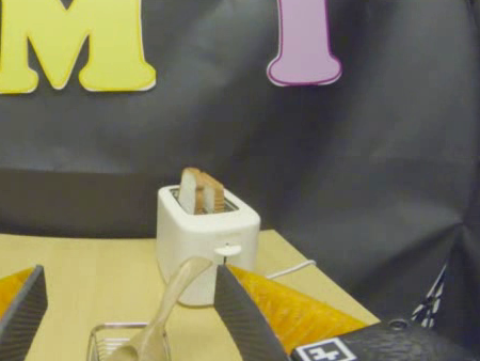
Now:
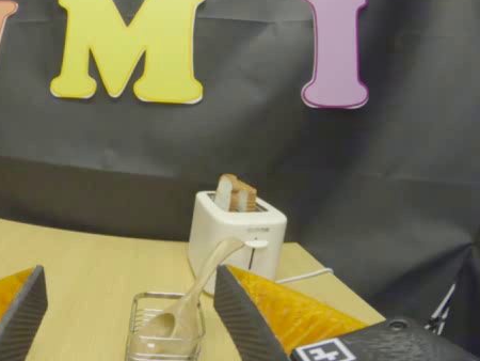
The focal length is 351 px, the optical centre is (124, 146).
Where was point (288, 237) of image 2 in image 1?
[264, 229]
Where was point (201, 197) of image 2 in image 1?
[163, 194]
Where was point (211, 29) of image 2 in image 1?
[161, 5]
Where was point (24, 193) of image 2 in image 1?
out of view
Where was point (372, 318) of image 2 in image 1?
[370, 318]
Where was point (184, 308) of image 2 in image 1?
[148, 340]
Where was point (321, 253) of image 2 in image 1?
[302, 241]
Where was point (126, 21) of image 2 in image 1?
[65, 4]
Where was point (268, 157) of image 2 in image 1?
[234, 143]
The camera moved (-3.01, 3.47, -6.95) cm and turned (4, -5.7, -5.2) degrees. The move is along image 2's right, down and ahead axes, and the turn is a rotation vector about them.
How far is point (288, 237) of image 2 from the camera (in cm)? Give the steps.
In image 1: (264, 229)
Lens distortion: too large to triangulate
Depth ≈ 72.1 cm
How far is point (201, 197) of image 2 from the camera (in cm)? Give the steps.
In image 1: (163, 194)
Lens distortion: too large to triangulate
Depth ≈ 64.8 cm
